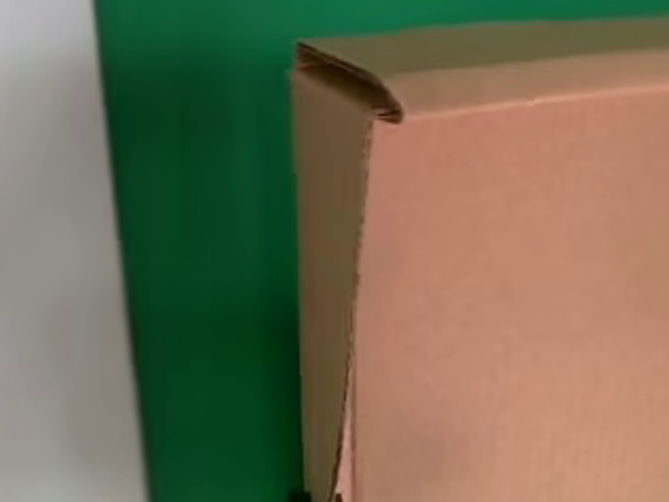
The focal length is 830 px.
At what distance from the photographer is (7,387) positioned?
215mm

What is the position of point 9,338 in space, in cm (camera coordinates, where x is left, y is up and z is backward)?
(8.6, -2.3, -21.4)

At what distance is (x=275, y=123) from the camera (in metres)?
0.235

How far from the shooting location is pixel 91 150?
0.722ft

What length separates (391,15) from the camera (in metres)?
0.244

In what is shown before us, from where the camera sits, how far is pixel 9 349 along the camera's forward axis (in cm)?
21.4

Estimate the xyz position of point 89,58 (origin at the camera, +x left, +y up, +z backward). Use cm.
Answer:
(6.7, 5.3, -21.9)

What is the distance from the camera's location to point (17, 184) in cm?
21.4

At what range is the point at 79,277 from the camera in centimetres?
22.0

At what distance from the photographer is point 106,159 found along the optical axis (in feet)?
0.726

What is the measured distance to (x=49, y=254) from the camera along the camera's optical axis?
21.7 centimetres
